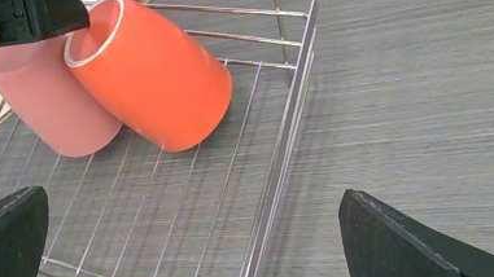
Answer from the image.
the orange cup seen at (144, 69) max extent ... 11 centimeters
estimated depth of the orange cup seen at (144, 69) ... 33 centimeters
the orange cup seen at (144, 69) width across ... 7 centimeters
the pink cup seen at (30, 75) range from camera ... 35 centimeters
